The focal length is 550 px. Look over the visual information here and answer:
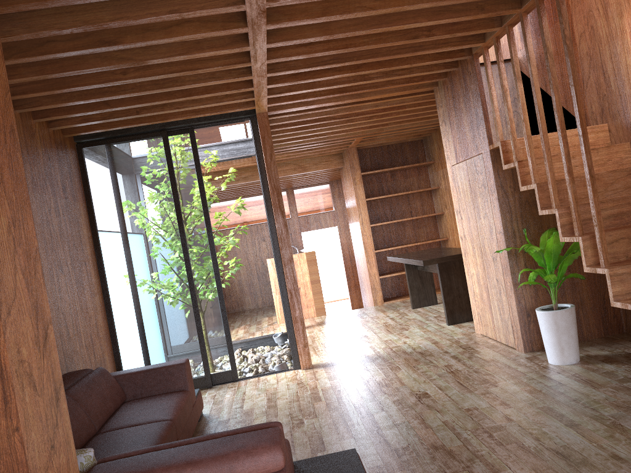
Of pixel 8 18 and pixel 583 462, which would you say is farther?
pixel 8 18

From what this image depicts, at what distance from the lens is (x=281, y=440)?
5.56 feet

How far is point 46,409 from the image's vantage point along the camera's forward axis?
139 centimetres

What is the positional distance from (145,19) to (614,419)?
2986 mm

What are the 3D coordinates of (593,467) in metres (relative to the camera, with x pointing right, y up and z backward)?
(1.13, -0.95, -2.28)

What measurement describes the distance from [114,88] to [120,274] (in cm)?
173

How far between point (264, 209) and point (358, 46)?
22.7 ft

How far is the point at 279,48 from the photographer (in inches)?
136

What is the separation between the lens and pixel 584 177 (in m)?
3.55

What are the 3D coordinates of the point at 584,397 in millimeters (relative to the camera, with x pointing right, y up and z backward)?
(1454, -884, -3056)

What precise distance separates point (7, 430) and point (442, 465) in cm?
193

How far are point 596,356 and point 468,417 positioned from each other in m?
1.28

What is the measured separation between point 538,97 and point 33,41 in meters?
2.88

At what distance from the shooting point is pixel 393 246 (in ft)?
27.2

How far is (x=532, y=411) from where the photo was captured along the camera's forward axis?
117 inches

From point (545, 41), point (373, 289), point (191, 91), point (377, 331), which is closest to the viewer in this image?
point (545, 41)

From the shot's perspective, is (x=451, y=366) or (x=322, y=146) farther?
(x=322, y=146)

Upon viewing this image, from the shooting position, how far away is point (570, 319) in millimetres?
3654

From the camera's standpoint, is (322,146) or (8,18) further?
(322,146)

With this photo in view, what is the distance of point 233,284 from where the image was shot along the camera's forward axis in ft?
33.2

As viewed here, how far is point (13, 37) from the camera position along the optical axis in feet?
8.26

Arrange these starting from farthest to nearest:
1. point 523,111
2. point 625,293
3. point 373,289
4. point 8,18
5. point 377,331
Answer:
point 373,289, point 377,331, point 523,111, point 625,293, point 8,18

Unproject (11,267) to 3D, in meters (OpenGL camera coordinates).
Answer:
(-0.77, -0.07, -1.34)
